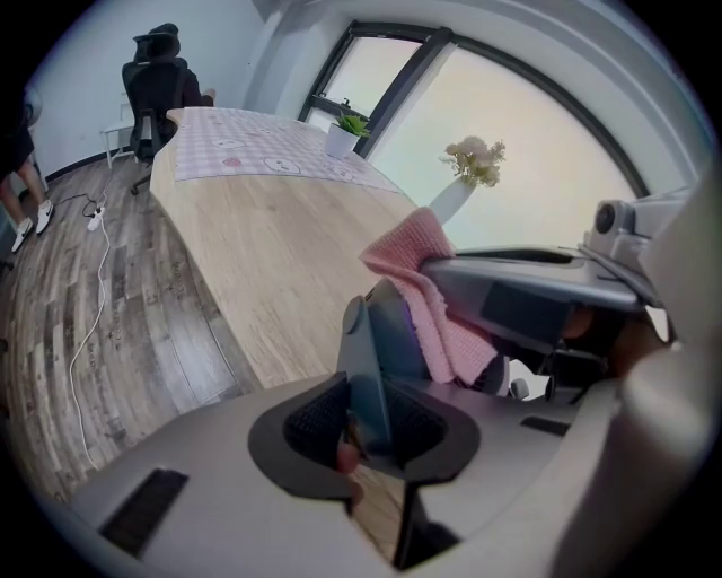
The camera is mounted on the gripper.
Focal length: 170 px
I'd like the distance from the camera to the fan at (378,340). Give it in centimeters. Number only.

11.0

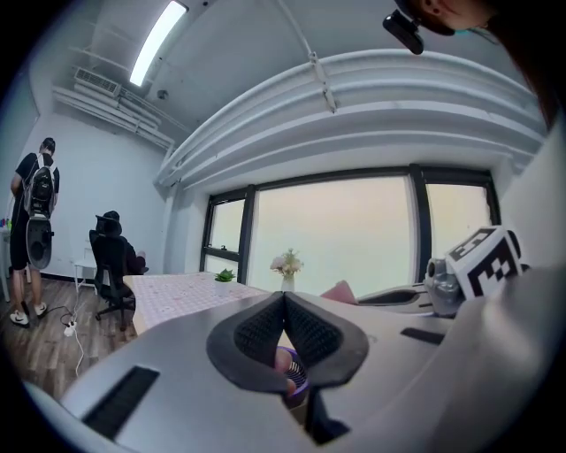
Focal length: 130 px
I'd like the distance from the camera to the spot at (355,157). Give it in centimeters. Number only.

89.1

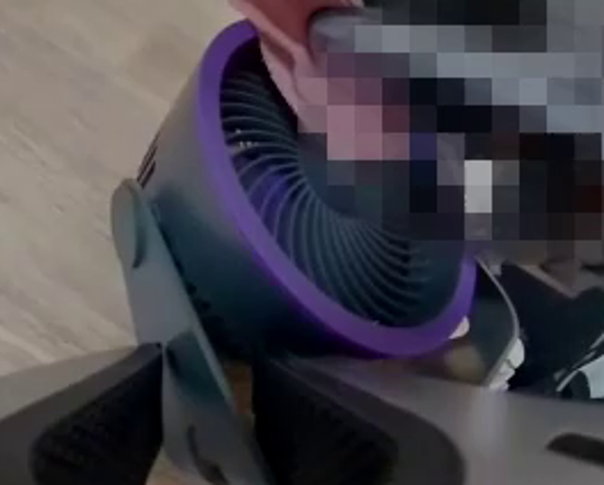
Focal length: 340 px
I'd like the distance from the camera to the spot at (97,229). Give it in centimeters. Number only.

14.1

